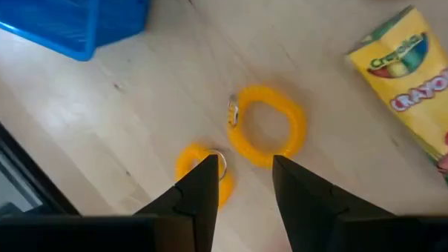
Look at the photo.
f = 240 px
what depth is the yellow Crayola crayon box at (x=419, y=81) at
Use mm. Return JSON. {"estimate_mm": 108}
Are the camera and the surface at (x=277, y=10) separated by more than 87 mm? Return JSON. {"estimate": true}
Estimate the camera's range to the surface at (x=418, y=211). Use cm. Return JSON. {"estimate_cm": 14.4}
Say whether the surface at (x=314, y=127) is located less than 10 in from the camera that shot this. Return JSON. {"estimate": true}
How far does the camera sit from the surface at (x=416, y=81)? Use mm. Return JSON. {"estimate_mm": 108}
